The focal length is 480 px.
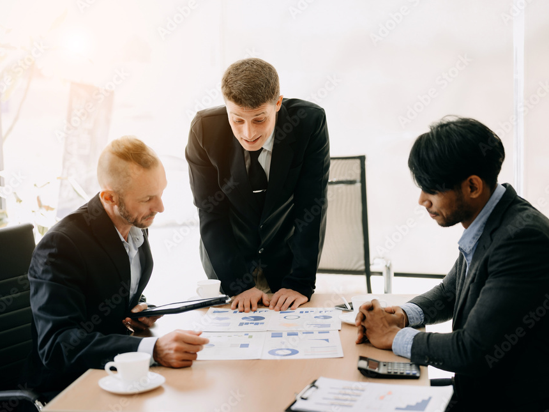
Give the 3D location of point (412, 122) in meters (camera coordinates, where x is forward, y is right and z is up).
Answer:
(3.17, 0.90, 0.55)

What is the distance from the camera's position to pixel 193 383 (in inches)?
41.6

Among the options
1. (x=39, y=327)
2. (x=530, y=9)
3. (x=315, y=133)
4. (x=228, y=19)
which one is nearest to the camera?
(x=39, y=327)

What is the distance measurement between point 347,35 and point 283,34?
44 cm

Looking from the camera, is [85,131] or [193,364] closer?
[193,364]

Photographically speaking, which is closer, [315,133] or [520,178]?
[315,133]

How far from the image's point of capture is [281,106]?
1906 mm

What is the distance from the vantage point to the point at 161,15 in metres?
3.55

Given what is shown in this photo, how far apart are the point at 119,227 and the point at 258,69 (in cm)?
71

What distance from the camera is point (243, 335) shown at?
1355 millimetres

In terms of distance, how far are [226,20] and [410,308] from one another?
8.79ft

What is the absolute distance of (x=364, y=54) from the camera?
3225 mm

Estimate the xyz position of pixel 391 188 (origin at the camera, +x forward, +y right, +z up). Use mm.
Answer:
(3201, 774, 114)

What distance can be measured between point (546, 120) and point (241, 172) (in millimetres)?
2085

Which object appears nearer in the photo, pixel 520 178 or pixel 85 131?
pixel 520 178

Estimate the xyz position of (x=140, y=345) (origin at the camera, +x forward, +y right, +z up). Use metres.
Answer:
(1.17, -0.33, -0.34)

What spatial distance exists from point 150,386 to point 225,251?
87 cm

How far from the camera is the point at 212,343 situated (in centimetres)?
129

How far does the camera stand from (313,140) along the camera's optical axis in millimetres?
1927

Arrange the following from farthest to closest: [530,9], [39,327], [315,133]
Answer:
1. [530,9]
2. [315,133]
3. [39,327]

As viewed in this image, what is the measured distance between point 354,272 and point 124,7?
2.67 m

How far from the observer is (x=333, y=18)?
3.25m

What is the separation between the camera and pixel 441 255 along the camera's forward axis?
3162 millimetres
